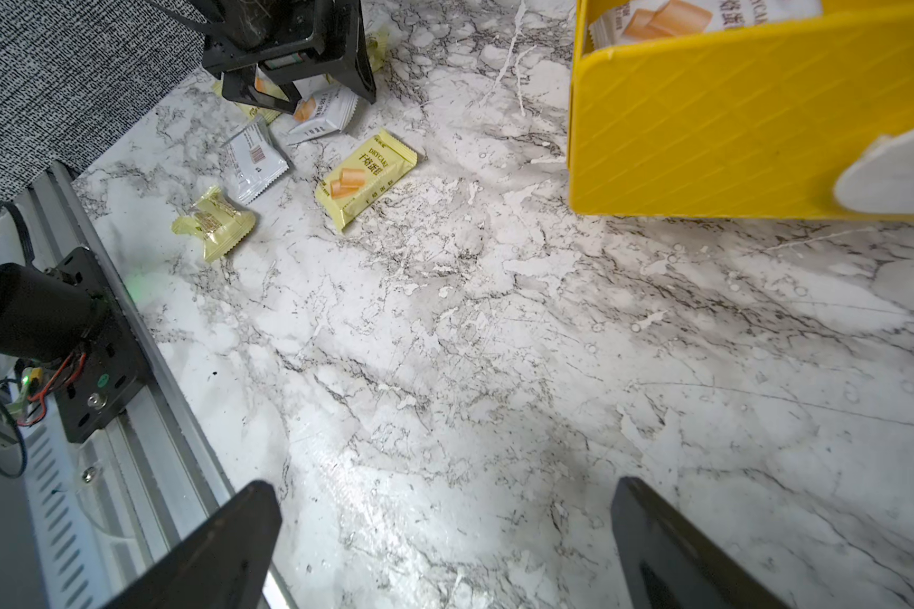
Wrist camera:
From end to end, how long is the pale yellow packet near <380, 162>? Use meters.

~0.082 m.

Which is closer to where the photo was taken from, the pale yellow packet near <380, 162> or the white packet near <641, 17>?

The white packet.

